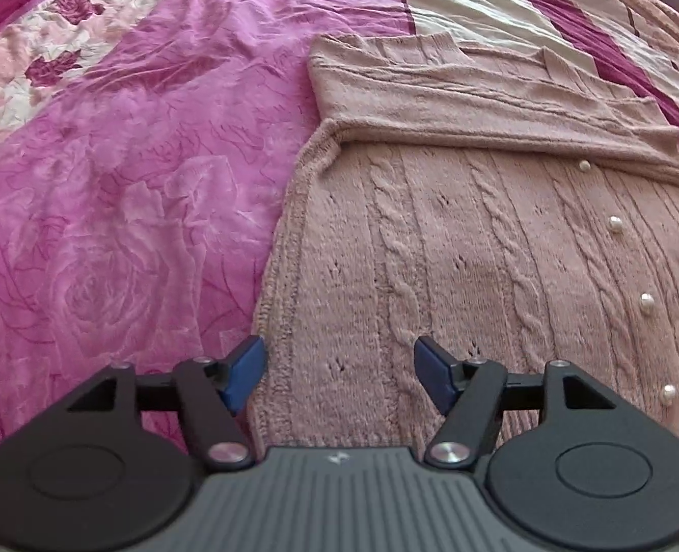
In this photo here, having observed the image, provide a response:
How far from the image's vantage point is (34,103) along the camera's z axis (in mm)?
308

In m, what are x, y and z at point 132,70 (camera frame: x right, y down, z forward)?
(-0.234, -0.226, 0.333)

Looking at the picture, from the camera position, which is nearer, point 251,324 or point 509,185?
point 251,324

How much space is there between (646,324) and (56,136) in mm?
505

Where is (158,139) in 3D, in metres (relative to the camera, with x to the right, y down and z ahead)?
(-0.142, -0.104, 0.258)

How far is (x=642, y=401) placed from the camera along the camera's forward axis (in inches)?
6.37

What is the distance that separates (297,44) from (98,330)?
35.3cm

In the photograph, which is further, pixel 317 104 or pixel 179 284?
pixel 317 104

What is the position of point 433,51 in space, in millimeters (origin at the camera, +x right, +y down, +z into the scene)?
(107, -252, 367)

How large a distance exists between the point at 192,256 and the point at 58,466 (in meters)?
0.159

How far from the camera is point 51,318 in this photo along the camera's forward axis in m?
0.174

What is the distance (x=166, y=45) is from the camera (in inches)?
14.58

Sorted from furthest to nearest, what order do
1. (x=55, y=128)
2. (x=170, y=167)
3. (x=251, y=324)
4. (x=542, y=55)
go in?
1. (x=542, y=55)
2. (x=55, y=128)
3. (x=170, y=167)
4. (x=251, y=324)

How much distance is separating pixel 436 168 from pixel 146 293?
0.204 meters

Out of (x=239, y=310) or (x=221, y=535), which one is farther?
(x=239, y=310)

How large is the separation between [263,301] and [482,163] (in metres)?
0.188

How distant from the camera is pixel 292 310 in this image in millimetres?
181

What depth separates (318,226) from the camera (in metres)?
0.213

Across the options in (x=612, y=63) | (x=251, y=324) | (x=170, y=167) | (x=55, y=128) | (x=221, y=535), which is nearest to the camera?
(x=221, y=535)

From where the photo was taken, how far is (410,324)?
7.31 inches

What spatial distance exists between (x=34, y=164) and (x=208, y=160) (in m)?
0.180

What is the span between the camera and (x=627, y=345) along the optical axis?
0.591 feet

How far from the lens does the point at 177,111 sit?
0.283m
